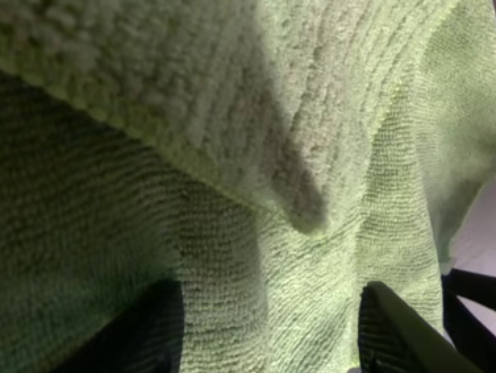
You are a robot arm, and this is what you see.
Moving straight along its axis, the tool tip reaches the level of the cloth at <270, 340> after 1.4 cm.
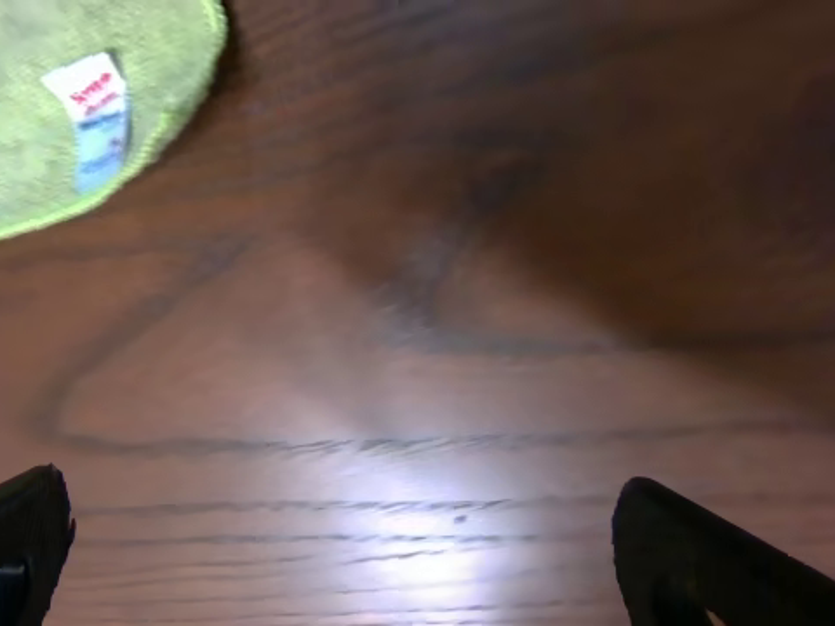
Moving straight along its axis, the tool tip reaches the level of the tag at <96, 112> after 10.8 cm.
